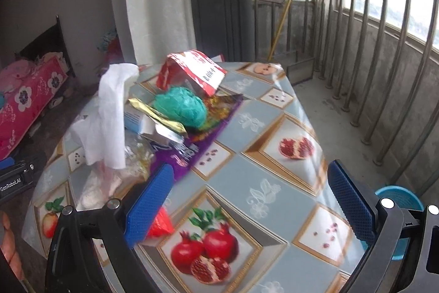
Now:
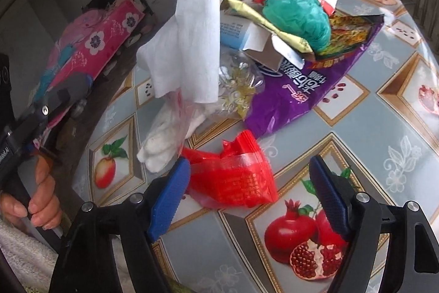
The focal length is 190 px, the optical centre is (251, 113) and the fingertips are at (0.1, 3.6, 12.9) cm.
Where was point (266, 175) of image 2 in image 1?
[164, 217]
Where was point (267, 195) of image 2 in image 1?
[167, 229]
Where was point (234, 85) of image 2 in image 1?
[135, 157]
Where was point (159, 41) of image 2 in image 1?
[89, 126]
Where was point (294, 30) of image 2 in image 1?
[175, 117]
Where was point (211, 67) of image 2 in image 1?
[120, 147]
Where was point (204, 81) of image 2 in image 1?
[117, 156]
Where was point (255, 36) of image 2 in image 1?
[147, 124]
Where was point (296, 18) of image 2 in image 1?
[174, 108]
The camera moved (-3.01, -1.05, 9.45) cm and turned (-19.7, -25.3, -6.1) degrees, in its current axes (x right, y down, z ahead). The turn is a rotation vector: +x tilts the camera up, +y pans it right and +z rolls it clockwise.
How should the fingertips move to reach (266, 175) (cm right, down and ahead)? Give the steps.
Same point in image 1: (164, 217)
Lens distortion: too large to triangulate
Depth by eye ≈ 14.3 cm
Right of the camera ≈ 1.2 cm
Down from the camera ≈ 4.9 cm
Offset = (right, down, depth) − fingertips = (1.2, 4.9, 14.3) − (0.1, 3.6, 12.9) = (1.1, 1.3, 1.4) cm
Between the fingers? maybe
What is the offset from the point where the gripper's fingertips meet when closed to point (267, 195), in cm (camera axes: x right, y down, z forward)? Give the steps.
Same point in image 1: (167, 229)
Lens distortion: too large to triangulate
Depth by eye ≈ 13.9 cm
Right of the camera ≈ 1.3 cm
Down from the camera ≈ 6.4 cm
Offset = (right, down, depth) − fingertips = (1.3, 6.4, 13.9) − (0.1, 3.6, 12.9) = (1.2, 2.8, 1.0) cm
Between the fingers? no
